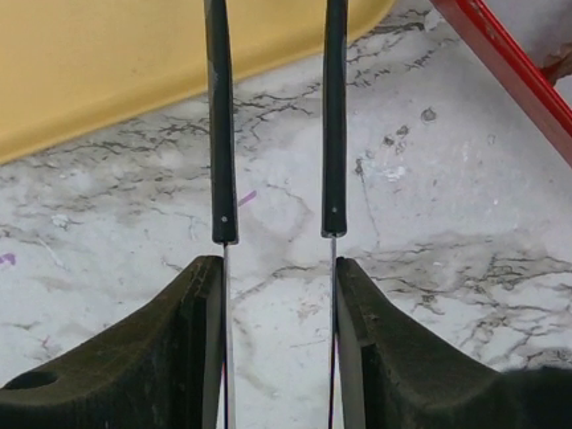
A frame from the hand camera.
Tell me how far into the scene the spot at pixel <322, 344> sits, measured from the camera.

The camera is separated from the spot at pixel <322, 344> by 11.0 in.

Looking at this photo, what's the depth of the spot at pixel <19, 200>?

The distance from the camera to the spot at pixel <19, 200> is 9.9 in.

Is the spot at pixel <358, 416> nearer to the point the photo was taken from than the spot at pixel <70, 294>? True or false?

true

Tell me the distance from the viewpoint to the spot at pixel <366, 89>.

The camera depth at the spot at pixel <366, 89> is 9.0 in.

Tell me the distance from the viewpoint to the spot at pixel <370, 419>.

The camera depth at the spot at pixel <370, 419> is 2.8 in.

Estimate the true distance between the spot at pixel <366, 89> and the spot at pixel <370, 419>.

The vector from the spot at pixel <366, 89> to the spot at pixel <370, 419> has a length of 6.9 in.

